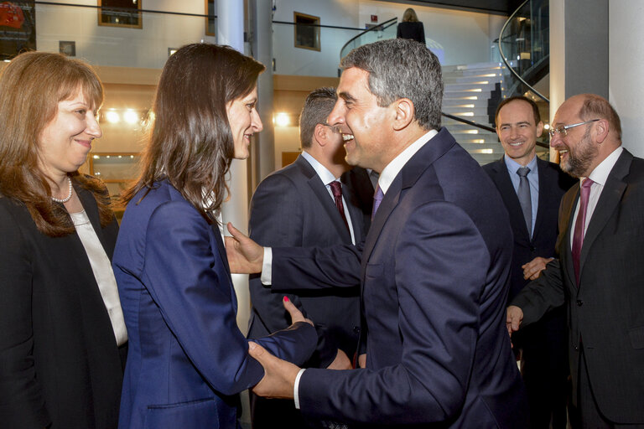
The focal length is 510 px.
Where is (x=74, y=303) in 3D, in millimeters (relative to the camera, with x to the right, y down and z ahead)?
(-836, 301, 1715)

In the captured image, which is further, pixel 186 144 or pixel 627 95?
pixel 627 95

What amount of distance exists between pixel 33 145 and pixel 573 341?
2470 millimetres

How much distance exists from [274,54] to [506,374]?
35.6ft

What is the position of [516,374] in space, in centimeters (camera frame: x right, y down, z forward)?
(56, 46, 147)

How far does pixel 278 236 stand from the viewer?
8.10ft

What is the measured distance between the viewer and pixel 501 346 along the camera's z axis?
4.69 feet

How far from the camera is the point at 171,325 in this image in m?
1.27

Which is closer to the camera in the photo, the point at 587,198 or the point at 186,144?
the point at 186,144

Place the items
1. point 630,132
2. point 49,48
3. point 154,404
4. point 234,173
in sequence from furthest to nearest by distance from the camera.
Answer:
point 49,48, point 234,173, point 630,132, point 154,404

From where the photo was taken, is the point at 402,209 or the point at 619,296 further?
the point at 619,296

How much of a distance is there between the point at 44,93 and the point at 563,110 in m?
2.44

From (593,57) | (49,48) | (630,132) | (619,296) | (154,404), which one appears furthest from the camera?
(49,48)

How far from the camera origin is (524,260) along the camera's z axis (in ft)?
11.1

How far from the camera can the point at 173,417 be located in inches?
51.3

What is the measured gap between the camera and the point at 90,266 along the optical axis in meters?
1.85

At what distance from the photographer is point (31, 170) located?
70.3 inches

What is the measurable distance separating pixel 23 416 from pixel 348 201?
6.10ft

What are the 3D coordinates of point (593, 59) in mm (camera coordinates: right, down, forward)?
(2134, -1217, 3998)

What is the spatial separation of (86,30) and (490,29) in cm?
1411

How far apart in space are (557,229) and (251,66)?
8.65 ft

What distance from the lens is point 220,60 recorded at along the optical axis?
58.9 inches

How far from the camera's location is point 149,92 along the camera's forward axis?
34.8ft
